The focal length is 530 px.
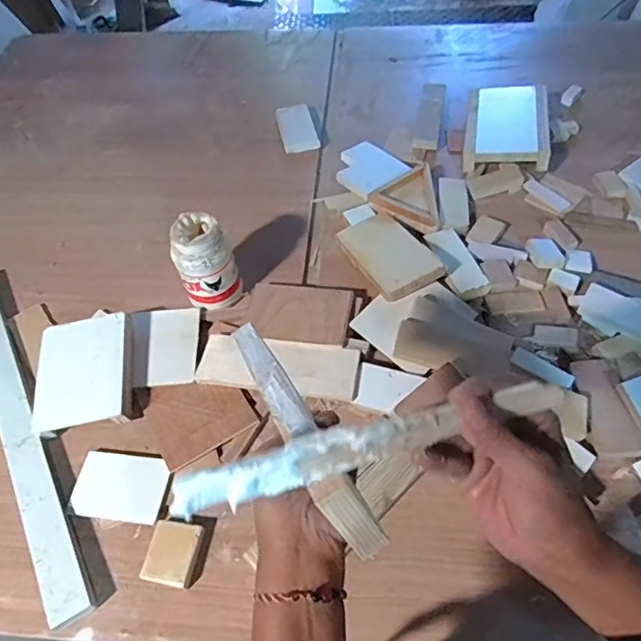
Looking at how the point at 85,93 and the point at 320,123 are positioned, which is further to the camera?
the point at 85,93

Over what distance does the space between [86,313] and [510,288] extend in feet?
2.036

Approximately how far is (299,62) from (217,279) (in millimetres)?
689

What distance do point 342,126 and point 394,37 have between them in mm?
378

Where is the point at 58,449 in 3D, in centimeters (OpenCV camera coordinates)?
(-32.6, 16.1, 66.2)

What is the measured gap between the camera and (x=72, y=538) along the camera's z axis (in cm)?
58.9

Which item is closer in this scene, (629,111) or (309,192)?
(309,192)

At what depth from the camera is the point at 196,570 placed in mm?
567

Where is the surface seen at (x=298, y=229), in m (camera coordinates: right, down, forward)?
(-0.035, -0.146, 0.850)

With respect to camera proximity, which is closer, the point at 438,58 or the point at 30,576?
the point at 30,576

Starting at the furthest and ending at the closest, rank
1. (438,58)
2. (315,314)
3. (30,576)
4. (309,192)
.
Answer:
(438,58), (309,192), (315,314), (30,576)

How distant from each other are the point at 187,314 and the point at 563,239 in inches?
22.12

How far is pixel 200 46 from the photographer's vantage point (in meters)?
1.241

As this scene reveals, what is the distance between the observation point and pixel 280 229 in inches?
32.69

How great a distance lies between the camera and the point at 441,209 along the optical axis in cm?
82.1

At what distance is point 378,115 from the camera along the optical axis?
1.019 meters

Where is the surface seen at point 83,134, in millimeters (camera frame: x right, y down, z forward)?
(-468, -366, 1047)

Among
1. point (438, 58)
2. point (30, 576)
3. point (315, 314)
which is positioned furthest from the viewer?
point (438, 58)

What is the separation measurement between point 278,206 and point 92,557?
1.858 feet

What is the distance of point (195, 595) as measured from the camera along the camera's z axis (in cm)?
55.8

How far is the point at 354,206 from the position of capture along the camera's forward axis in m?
0.857

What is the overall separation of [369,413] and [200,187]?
1.684 feet

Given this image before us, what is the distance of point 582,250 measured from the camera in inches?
30.90
